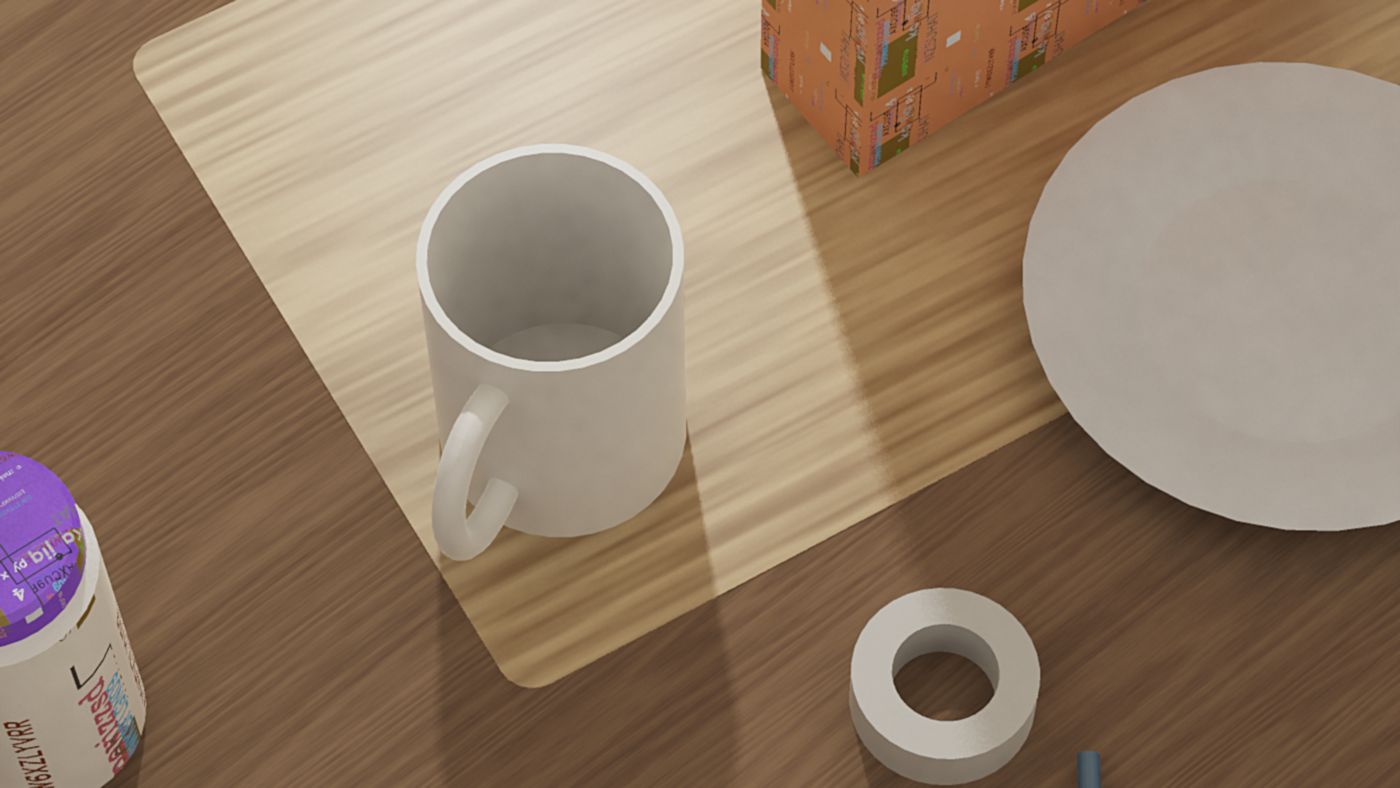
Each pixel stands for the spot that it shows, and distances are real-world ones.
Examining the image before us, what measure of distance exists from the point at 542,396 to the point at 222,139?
204mm

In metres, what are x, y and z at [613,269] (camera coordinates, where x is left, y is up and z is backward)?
(0.027, 0.038, -1.129)

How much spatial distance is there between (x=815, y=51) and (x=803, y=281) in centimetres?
7.3

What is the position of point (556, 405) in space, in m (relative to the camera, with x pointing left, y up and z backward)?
(0.041, -0.003, -1.061)

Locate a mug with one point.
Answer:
[552,296]

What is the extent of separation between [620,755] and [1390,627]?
0.24 m

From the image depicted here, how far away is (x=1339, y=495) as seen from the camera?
1.12 meters

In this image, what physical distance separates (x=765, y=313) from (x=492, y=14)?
0.484ft

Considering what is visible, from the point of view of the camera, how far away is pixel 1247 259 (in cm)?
117.6

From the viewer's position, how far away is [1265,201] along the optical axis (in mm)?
1187

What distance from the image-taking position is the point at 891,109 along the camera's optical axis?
3.850ft

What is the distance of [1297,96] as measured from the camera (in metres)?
1.20

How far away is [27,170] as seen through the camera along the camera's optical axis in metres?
1.20

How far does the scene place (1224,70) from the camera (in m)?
1.20

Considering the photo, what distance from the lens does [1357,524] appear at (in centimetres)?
111.4

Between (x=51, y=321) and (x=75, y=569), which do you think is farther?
(x=51, y=321)

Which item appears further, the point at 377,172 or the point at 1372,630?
the point at 377,172

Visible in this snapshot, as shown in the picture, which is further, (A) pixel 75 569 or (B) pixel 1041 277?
(B) pixel 1041 277
